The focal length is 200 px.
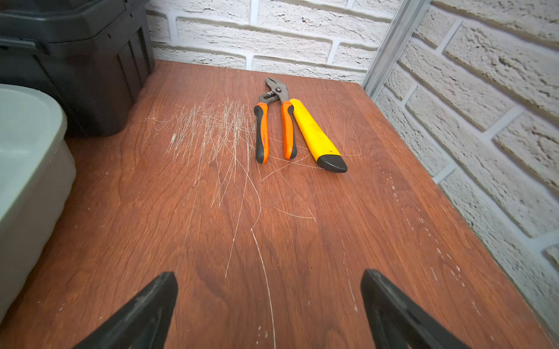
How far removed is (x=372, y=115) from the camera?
370 mm

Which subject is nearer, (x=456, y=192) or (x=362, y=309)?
(x=362, y=309)

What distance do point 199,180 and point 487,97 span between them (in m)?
0.35

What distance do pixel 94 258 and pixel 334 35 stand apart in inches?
18.64

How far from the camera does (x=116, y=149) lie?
0.21 meters

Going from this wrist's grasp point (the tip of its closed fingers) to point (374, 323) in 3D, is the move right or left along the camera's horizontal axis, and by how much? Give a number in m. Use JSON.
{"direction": "right", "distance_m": 0.040}

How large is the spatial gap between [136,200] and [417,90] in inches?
16.71

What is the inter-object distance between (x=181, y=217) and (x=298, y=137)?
0.588 ft

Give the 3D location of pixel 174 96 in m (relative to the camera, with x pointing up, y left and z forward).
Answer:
(0.107, 0.145, 0.292)

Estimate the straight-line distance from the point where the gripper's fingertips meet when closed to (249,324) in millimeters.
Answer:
70

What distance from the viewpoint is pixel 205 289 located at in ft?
0.49

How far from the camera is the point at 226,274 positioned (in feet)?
0.52

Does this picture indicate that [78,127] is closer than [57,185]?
No

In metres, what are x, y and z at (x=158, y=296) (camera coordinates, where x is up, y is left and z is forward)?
(-0.044, 0.044, 0.075)

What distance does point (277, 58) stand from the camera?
40.4 cm

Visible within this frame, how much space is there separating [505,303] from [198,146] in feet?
1.15

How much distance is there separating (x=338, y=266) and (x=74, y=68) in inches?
11.06

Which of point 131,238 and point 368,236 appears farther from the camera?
point 368,236

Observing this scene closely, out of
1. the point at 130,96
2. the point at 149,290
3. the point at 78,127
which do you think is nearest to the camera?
the point at 149,290

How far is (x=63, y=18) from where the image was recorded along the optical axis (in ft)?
0.46

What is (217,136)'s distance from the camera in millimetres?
252

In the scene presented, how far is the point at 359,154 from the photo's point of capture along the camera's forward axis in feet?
0.95

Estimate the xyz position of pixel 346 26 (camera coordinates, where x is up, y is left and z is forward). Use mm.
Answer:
(267, -144, 381)

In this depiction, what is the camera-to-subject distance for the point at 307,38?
387 mm

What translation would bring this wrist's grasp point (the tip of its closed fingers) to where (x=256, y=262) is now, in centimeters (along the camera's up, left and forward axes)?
(-2.1, 1.5, 7.3)

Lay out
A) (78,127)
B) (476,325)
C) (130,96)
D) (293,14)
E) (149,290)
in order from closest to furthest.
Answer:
(149,290), (476,325), (78,127), (130,96), (293,14)

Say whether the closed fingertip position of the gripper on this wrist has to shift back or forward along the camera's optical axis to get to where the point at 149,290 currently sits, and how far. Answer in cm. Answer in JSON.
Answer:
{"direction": "back", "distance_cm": 2.3}
